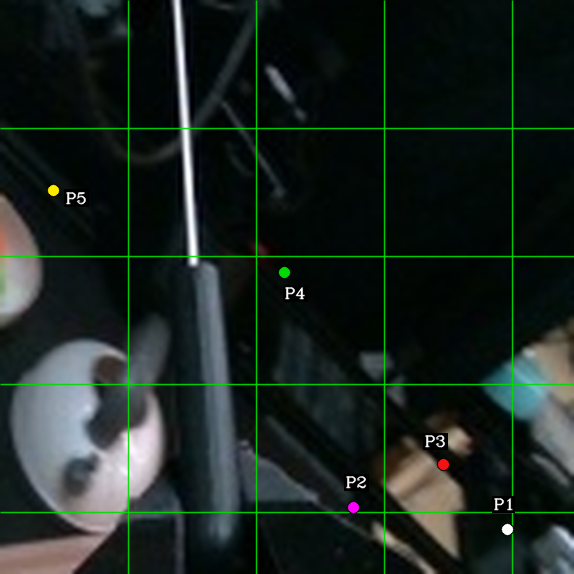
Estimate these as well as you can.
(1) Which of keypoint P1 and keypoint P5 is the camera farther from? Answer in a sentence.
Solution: Keypoint P1 is the farther one.
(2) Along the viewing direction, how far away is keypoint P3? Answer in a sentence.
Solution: It's 1014 mm away.
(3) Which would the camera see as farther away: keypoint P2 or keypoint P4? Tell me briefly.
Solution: keypoint P4
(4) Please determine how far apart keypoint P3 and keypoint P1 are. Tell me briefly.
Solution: Around 131 mm.
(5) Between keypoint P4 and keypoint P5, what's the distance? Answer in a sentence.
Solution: The distance is about 351 mm.
